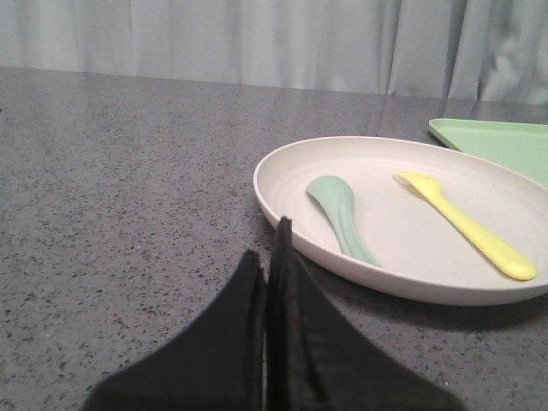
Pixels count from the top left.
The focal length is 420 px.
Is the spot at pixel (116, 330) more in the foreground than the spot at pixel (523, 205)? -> Yes
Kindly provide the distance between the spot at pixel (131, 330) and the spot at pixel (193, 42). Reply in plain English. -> Straight line: 0.597 metres.
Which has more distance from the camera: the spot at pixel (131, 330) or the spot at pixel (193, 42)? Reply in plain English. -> I think the spot at pixel (193, 42).
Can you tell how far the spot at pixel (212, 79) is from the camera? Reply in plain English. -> Somewhere near 0.736 metres.
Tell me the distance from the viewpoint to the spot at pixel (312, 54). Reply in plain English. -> I'd estimate 0.723 metres.
